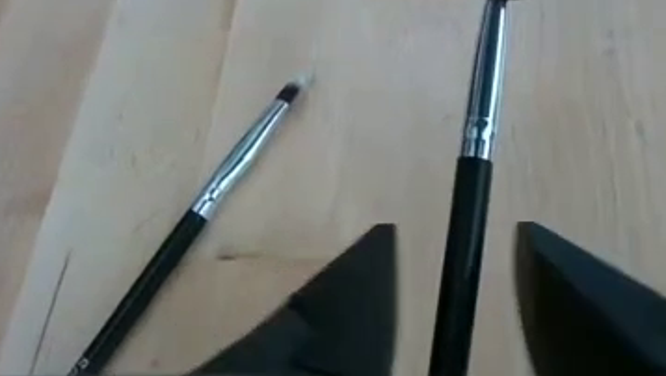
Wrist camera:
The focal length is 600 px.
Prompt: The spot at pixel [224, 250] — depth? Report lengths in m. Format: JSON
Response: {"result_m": 0.170}

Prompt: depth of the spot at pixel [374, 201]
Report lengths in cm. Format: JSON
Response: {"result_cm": 16.6}

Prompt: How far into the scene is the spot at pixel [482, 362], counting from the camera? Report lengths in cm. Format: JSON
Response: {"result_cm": 14.2}

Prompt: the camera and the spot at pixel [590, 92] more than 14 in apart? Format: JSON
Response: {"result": false}

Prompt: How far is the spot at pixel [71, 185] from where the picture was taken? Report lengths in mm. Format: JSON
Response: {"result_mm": 192}

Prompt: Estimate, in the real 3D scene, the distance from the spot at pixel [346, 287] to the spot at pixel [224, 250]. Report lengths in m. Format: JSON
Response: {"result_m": 0.097}

